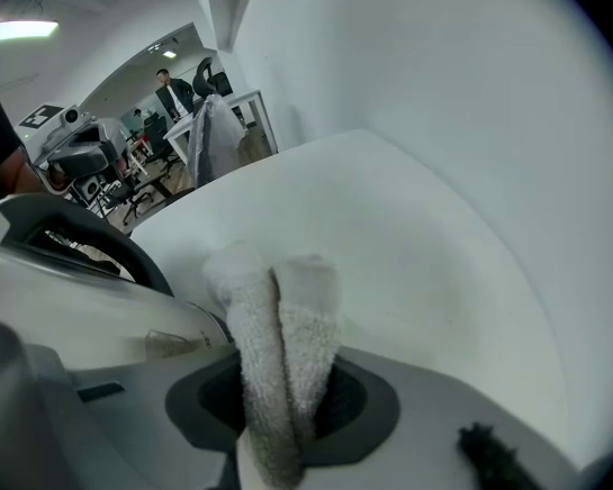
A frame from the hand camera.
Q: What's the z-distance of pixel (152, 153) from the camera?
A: 258.8 centimetres.
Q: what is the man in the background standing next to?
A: he's standing next to a white table.
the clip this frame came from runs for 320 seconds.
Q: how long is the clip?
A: 320 seconds
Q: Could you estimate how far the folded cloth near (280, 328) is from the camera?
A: 6.8 centimetres.
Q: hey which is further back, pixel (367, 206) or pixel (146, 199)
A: Pixel (146, 199).
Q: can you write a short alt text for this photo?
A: a wrist camera view of a fuzzy, whitish cloth over a white surface, with an office in the background.
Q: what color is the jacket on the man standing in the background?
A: dark, looks black
